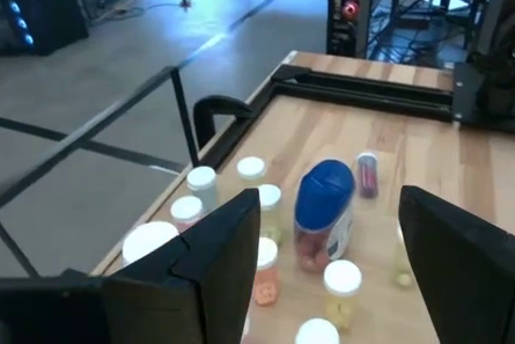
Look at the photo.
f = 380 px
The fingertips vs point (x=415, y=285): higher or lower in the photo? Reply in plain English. The fingertips are higher in the photo.
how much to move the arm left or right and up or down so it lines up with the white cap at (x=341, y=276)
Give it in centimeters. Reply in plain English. You'd go 2.2cm right and 12.7cm down.
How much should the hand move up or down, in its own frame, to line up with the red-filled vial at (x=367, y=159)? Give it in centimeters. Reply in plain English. It's 14.0cm down in the gripper's frame.
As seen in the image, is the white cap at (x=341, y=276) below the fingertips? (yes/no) Yes.
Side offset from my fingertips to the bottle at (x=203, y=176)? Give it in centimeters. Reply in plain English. About 9.8cm left.
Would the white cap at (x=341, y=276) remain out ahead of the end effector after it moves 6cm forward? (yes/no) Yes
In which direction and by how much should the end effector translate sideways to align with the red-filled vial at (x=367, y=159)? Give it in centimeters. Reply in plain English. My estimate is 8.4cm right.
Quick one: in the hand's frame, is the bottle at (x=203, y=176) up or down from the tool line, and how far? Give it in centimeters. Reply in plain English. You'd move 9.8cm down.
